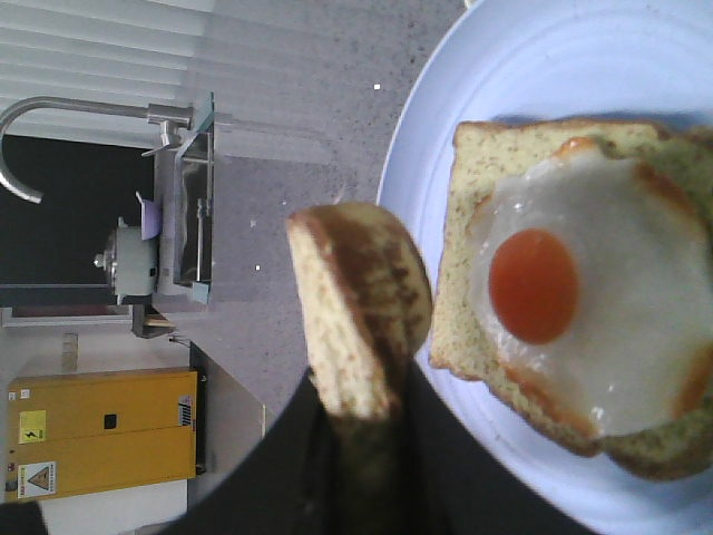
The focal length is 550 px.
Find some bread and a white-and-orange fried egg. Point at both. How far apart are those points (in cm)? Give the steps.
Bread: pixel (494, 151), depth ≈ 22.1 cm
White-and-orange fried egg: pixel (593, 278), depth ≈ 16.4 cm
Gap across the image ≈ 5.1 cm
Depth gap = 22.1 - 16.4 = 5.7 cm
Distance = √(gap across the image² + depth gap²) = √(5.1² + 5.7²) = 7.6 cm
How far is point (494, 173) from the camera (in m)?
0.22
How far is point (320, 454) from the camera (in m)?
0.08
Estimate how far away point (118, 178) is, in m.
1.60
